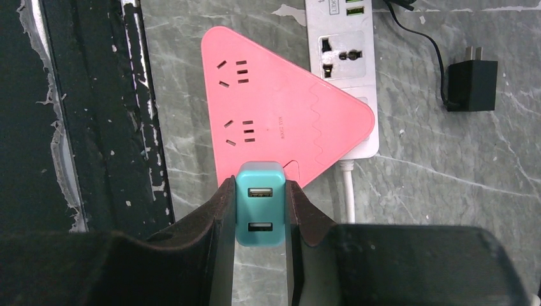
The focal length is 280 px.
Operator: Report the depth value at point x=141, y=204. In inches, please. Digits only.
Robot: 8.6
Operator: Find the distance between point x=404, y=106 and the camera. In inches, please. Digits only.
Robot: 10.8
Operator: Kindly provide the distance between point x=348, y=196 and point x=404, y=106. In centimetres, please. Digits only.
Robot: 11.0
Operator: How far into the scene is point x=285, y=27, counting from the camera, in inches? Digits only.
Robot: 9.3
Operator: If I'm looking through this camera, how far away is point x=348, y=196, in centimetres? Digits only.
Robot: 24.5
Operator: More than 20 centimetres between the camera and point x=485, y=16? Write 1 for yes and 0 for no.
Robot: 1
